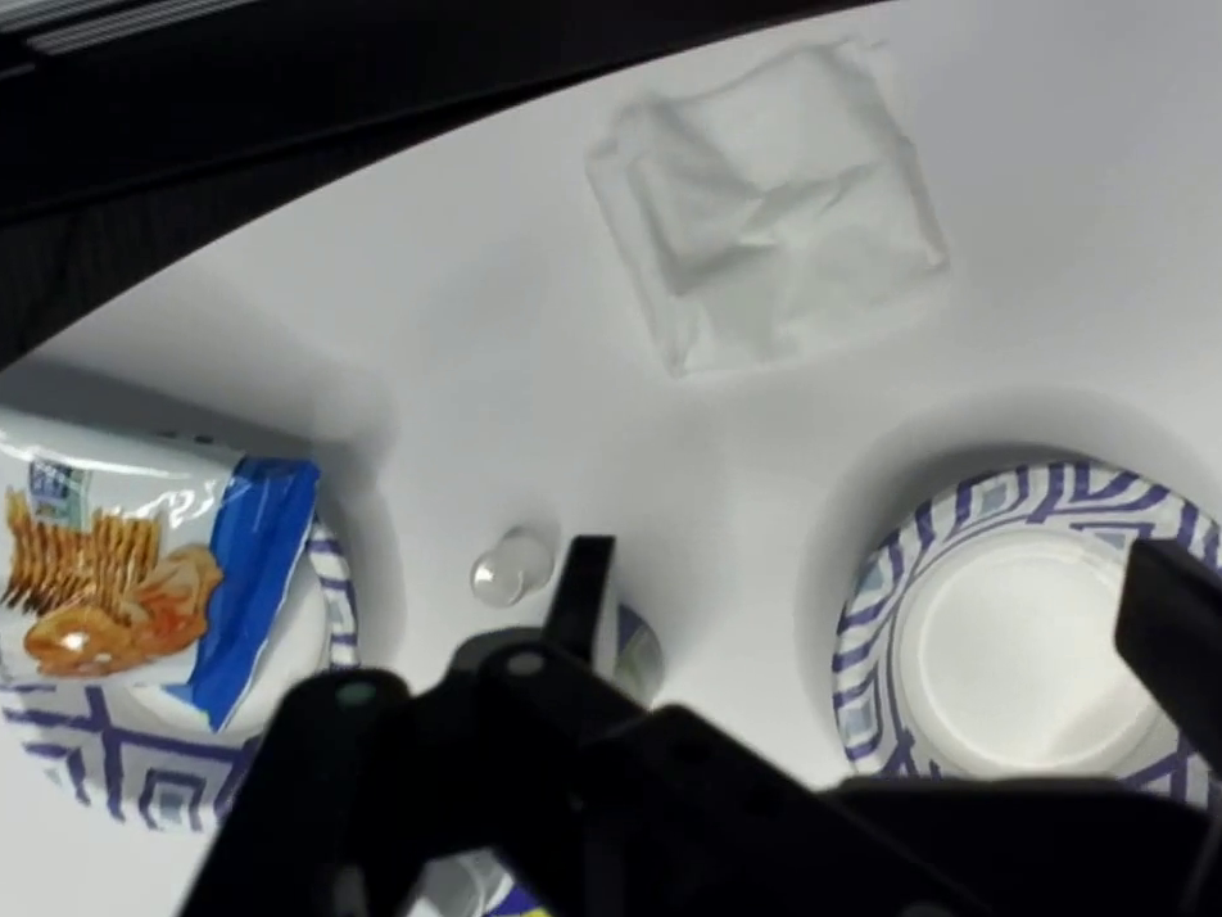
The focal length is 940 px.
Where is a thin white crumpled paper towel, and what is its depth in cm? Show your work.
Position in the image: (766, 218)
Edge pixels: (622, 259), (917, 161)
Span in the image = √((917 - 622)² + (259 - 161)²) = 311 px
Real span ≈ 11.6 cm
Depth = focal length · real span / span in the image = 940 · 11.6 / 311 = 35.1 cm
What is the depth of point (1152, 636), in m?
0.151
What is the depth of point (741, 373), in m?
0.364
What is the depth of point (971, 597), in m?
0.360
